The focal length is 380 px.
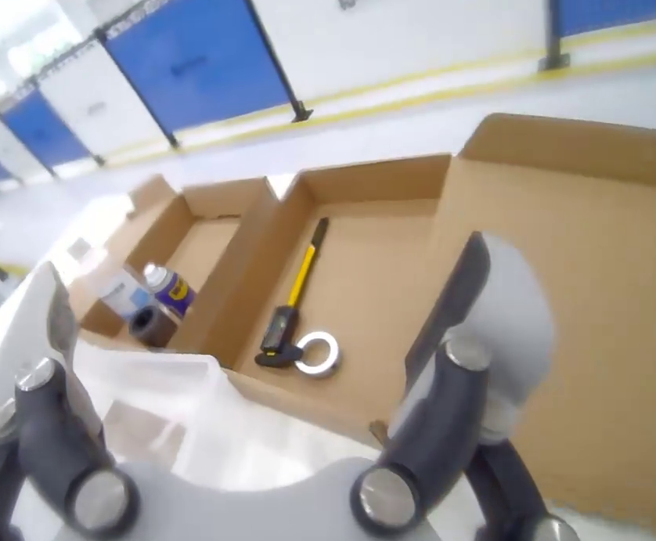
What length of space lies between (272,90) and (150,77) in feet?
3.76

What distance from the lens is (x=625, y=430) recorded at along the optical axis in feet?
0.91

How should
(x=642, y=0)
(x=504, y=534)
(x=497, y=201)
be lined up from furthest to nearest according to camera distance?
(x=642, y=0) → (x=497, y=201) → (x=504, y=534)

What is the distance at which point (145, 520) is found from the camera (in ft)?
0.18

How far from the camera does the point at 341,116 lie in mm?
2433

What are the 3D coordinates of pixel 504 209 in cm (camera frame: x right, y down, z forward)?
(17.1, -6.0, 39.9)

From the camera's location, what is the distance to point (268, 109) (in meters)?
3.06

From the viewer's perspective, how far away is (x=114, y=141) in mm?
3557

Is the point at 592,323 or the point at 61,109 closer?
the point at 592,323

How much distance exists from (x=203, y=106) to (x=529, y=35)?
2287 mm

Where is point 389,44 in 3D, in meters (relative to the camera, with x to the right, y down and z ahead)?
(0.356, -1.300, 2.157)

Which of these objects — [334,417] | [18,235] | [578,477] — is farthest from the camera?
[18,235]

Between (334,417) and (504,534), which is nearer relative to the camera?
(504,534)

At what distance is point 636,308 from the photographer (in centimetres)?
32.7

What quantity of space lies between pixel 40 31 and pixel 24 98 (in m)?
0.70

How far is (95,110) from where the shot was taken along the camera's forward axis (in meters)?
3.30

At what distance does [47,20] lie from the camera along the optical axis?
298.6 cm

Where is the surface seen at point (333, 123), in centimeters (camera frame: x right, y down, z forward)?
(3.0, -95.0, 242.1)

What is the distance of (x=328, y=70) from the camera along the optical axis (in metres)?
2.38

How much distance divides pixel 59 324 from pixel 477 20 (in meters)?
2.41

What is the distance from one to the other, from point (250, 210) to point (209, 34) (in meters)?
2.53

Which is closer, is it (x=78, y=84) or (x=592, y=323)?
(x=592, y=323)

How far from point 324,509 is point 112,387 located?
1.831ft
